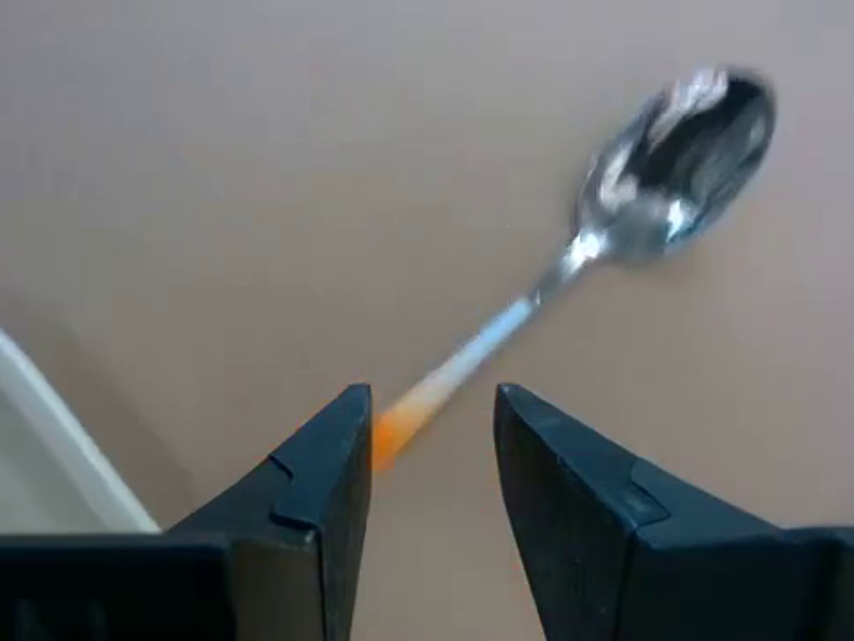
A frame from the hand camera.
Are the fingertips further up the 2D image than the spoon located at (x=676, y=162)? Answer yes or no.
No.
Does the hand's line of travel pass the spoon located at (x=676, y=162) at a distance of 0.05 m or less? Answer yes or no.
no
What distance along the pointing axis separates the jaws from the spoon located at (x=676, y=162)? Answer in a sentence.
That'd be 0.069 m.
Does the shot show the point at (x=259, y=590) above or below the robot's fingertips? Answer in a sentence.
The point at (x=259, y=590) appears below the robot's fingertips in the shot.
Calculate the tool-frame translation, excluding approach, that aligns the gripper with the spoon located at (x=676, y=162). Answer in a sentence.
It's 0.068 m right and 0.041 m up.
